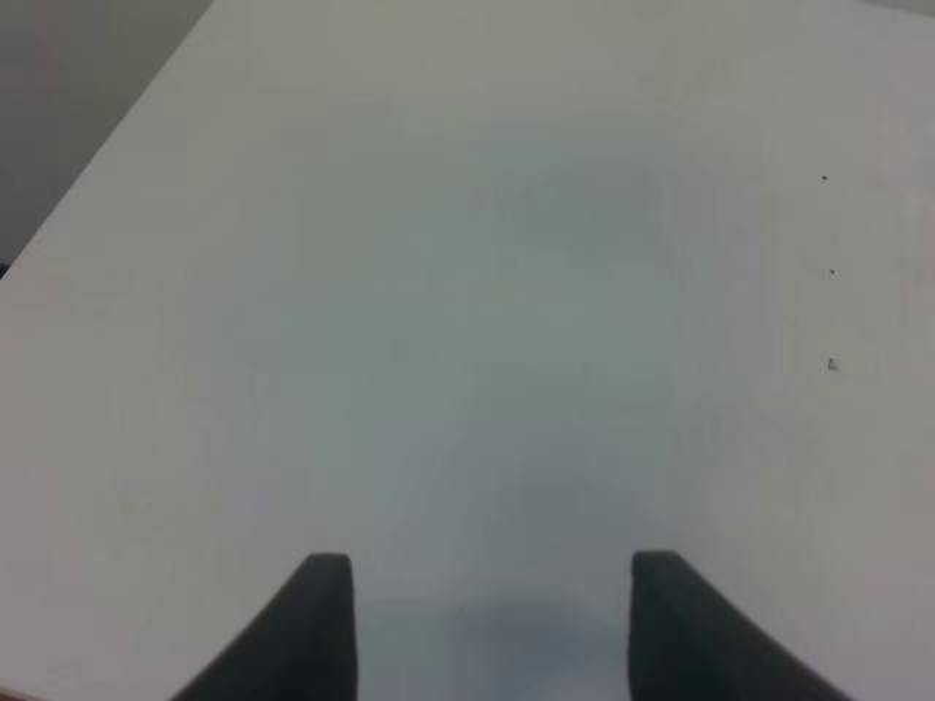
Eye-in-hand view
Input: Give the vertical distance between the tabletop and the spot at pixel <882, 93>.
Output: 0.0 centimetres
